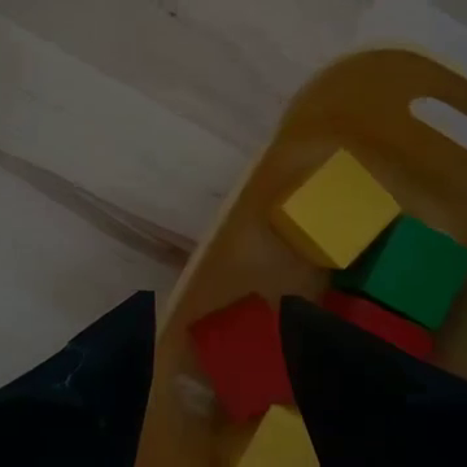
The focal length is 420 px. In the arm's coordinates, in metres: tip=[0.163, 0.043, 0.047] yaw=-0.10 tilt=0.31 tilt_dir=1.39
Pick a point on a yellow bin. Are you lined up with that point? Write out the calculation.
Yellow bin: at (372, 117)
Spot straight below the gripper: (207, 281)
Gap right in the picture ~ 0.054 m
Gap up in the picture ~ 0.057 m
Picture right, in the arm's axes = (cos(yaw), sin(yaw)) = (cos(-0.10), sin(-0.10)) = (0.995, -0.100)
Picture up, in the arm's axes = (-sin(yaw), cos(yaw)) = (0.100, 0.995)
Move = gap right * picture right + gap up * picture up = 0.054 * (0.995, -0.100) + 0.057 * (0.100, 0.995) = (0.059, 0.051) m
New position = tip + move = (0.163, 0.043) + (0.059, 0.051) = (0.222, 0.094) m
Length of the move = sqrt(0.059**2 + 0.051**2) = 0.078 m
Lined up (within 0.02 m)? 0.078 >= 0.02, so no
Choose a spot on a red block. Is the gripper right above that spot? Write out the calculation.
Red block: at (236, 353)
Spot straight below the gripper: (207, 281)
Gap right in the picture ~ 0.008 m
Gap up in the picture ~ -0.023 m
Picture right, in the arm's axes = (cos(yaw), sin(yaw)) = (cos(-0.10), sin(-0.10)) = (0.995, -0.100)
Picture up, in the arm's axes = (-sin(yaw), cos(yaw)) = (0.100, 0.995)
Move = gap right * picture right + gap up * picture up = 0.008 * (0.995, -0.100) + (-0.023) * (0.100, 0.995) = (0.006, -0.024) m
New position = tip + move = (0.163, 0.043) + (0.006, -0.024) = (0.169, 0.019) m
Length of the move = sqrt(0.006**2 + (-0.024)**2) = 0.025 m
Lined up (within 0.02 m)? 0.025 >= 0.02, so no
